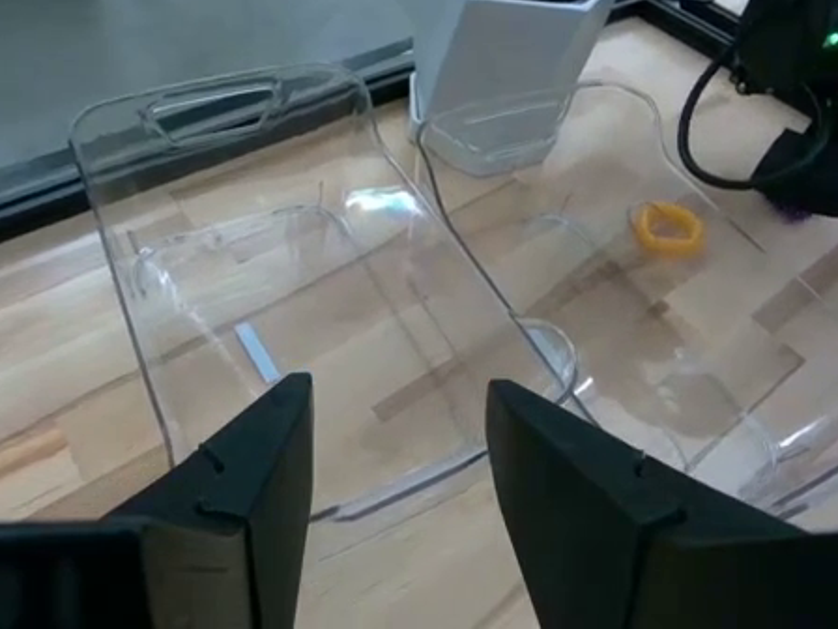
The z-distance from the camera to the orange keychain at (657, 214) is 47.0 centimeters.
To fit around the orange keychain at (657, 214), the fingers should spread 5.4 centimeters.
